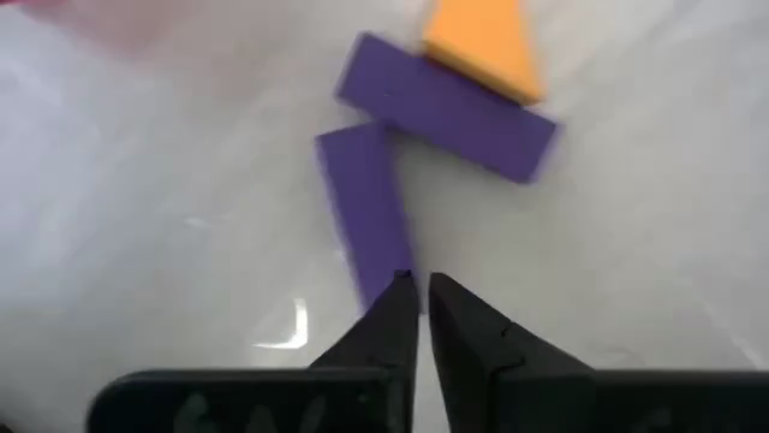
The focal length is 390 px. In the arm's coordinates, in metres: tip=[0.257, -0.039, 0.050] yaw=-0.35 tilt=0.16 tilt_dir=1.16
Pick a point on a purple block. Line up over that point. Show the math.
Purple block: pixel (363, 211)
Spot straight below the gripper: (414, 252)
Error right in the image ≈ -0.019 m
Error up in the image ≈ 0.017 m
Image right, in the arm's axes = (cos(yaw), sin(yaw)) = (cos(-0.35), sin(-0.35)) = (0.939, -0.343)
Image up, in the arm's axes = (-sin(yaw), cos(yaw)) = (0.343, 0.939)
Move = error right × image right + error up × image up = -0.019 × (0.939, -0.343) + 0.017 × (0.343, 0.939) = (-0.012, 0.022) m
New position = tip + move = (0.257, -0.039) + (-0.012, 0.022) = (0.245, -0.017) m
Length of the move = √((-0.012)² + 0.022²) = 0.025 m
Lined up before the move (within 0.02 m)? 0.025 ≥ 0.02, so no
